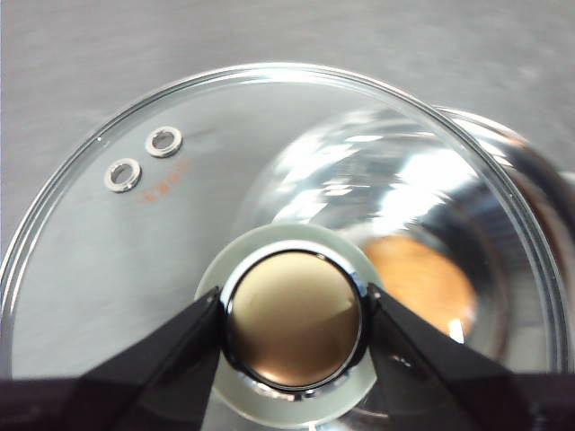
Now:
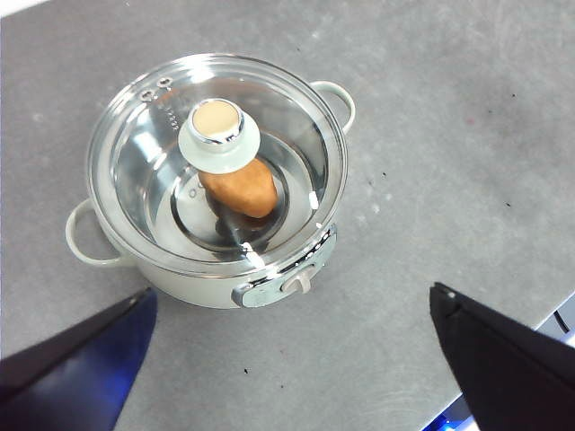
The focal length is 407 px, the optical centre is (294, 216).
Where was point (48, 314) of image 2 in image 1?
hidden
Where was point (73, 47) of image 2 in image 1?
[223, 20]
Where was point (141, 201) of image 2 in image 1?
hidden
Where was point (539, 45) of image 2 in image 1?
out of view
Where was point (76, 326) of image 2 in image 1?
on the gripper
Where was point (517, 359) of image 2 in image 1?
on the gripper
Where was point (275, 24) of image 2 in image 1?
[479, 45]
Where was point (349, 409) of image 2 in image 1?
out of view
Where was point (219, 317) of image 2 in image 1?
out of view
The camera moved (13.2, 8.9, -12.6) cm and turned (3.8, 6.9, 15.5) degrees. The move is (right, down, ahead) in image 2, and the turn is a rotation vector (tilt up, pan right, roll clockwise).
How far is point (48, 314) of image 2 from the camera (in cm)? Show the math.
Same point in image 1: hidden, so can't triangulate
Depth ≈ 45.7 cm
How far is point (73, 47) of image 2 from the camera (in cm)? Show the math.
Same point in image 1: (223, 20)
Lens distortion: small
Corrected for the turn = (223, 20) rotated by (-3.8, -6.9, -15.5) degrees = (127, 78)
Parallax in x = 127 - 73 = 54 px
Pixels from centre = 127 - 294 = -167 px
Depth = (focal length × move right - pixels from centre × move ahead) / parallax = (407 × 13.2 - (-167) × (-12.6)) / 54 = (5372.4 - 2104.2) / 54 = 3268.2 / 54 = 60.5 cm
